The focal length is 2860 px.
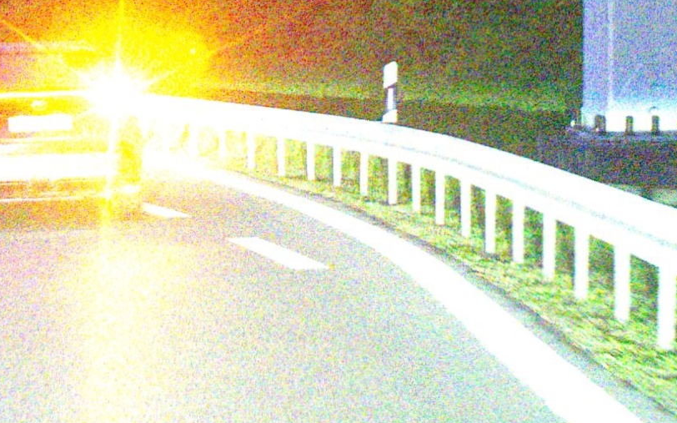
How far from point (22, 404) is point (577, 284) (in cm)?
647

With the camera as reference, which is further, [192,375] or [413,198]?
[413,198]

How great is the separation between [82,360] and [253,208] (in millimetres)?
11873

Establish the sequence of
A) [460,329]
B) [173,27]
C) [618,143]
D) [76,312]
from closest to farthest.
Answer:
[460,329] < [76,312] < [618,143] < [173,27]

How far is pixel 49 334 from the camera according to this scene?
50.6 feet

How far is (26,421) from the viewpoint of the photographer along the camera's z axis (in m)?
11.8

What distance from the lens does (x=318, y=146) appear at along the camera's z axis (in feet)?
115

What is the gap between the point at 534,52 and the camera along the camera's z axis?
112ft

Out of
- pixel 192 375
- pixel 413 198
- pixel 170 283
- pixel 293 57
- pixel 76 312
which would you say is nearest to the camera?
pixel 192 375

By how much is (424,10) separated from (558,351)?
82.3 ft

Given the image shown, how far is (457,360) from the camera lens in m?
14.1

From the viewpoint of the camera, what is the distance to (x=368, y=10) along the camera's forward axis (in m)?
41.0

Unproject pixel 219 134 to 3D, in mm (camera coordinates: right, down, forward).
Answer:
(-1628, -1037, 39134)

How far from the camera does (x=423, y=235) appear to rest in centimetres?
2238

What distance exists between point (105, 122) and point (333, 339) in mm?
8370

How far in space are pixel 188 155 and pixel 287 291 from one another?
1757 centimetres

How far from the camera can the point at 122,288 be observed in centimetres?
1837

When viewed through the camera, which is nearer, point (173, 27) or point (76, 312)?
point (76, 312)

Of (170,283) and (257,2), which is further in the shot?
(257,2)

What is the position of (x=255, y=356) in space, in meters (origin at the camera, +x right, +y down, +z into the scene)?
(-0.42, 0.73, 14.48)

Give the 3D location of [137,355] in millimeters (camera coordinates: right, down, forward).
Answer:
(-1016, 721, 14435)

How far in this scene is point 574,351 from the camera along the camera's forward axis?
1451 cm

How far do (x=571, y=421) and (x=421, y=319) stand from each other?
425cm
